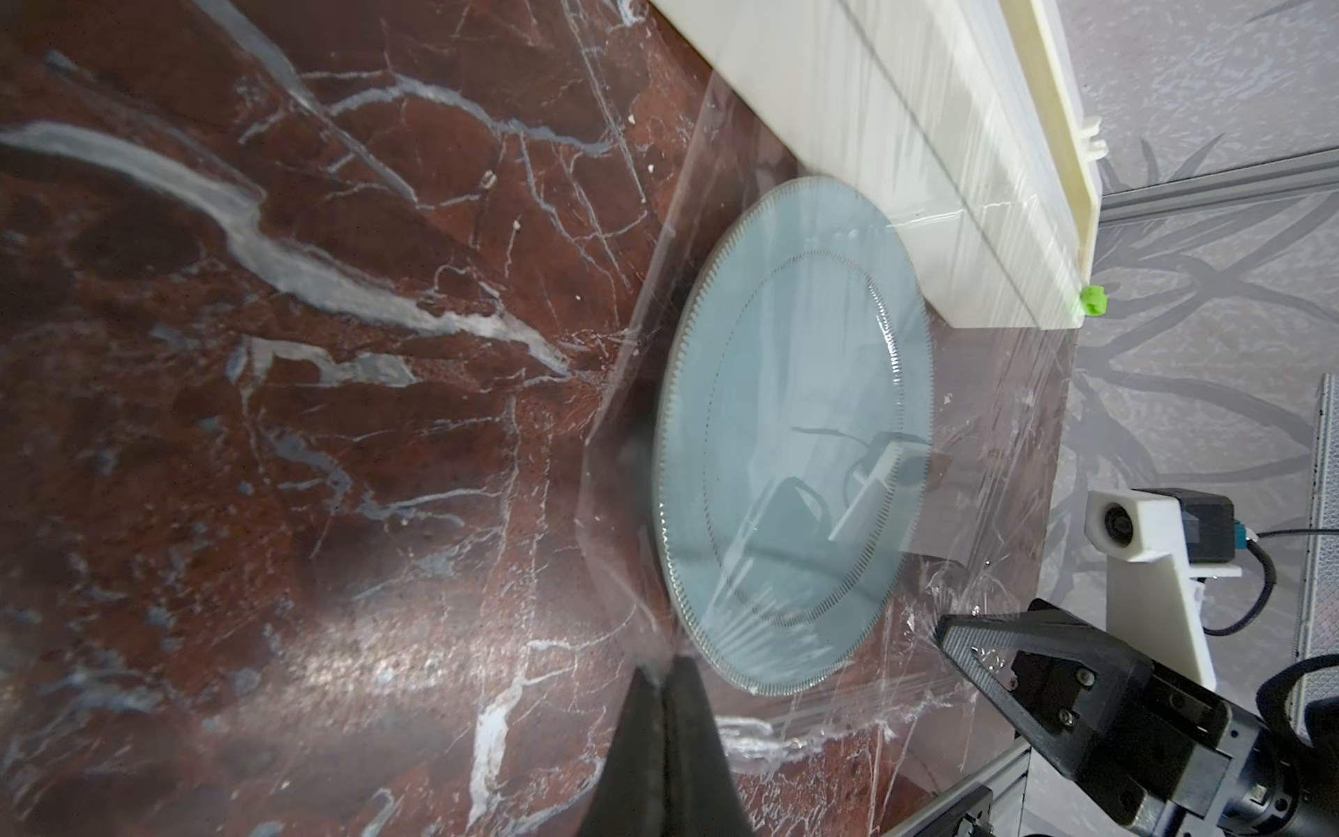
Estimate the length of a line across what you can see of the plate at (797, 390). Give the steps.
Actual size ≈ 22.3 cm
Edges: (759, 692), (827, 178)
Apparent size = √((827 - 759)² + (692 - 178)²) = 518 px
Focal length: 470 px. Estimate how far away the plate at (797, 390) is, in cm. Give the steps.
Depth = focal length × actual size / apparent size = 470 × 22.3 / 518 = 20.2 cm
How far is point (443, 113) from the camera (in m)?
0.125
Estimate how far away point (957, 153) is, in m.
0.195
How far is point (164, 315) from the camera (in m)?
0.096
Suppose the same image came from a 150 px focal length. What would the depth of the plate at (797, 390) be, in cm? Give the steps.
Depth = focal length × actual size / apparent size = 150 × 22.3 / 518 = 6.5 cm
